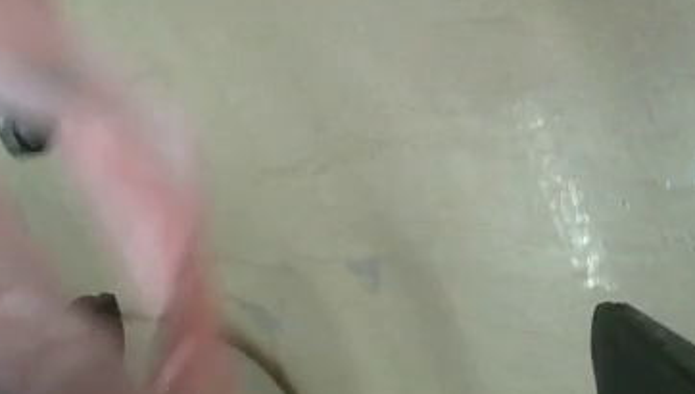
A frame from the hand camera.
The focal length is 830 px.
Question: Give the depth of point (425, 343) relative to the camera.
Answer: 0.335 m

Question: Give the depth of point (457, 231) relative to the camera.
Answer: 0.306 m

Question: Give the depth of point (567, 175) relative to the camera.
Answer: 0.274 m

